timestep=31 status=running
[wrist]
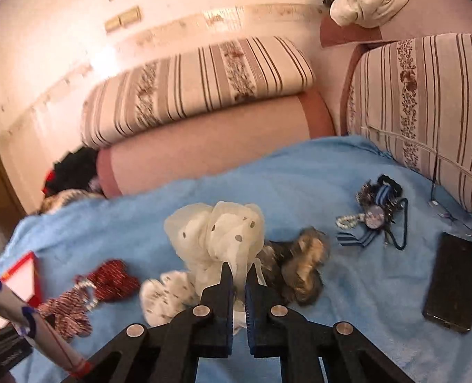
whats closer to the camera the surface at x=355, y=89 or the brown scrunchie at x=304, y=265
brown scrunchie at x=304, y=265
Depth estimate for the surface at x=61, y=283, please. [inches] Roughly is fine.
11
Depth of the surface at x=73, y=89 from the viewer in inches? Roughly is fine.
28
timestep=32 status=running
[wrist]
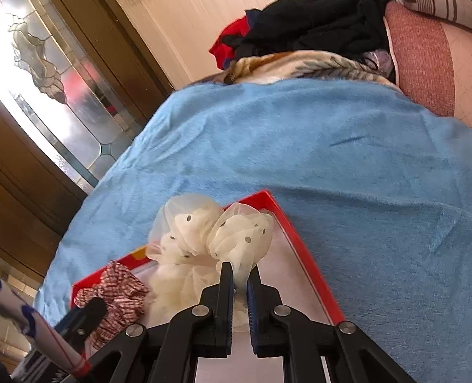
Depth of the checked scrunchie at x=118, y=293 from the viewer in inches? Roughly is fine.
6
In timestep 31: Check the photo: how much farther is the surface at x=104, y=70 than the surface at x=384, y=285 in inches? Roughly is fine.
20
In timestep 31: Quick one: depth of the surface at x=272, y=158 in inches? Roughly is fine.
22
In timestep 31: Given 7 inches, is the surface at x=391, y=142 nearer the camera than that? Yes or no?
No
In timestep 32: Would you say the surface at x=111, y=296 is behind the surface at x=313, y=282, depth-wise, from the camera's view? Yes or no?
Yes
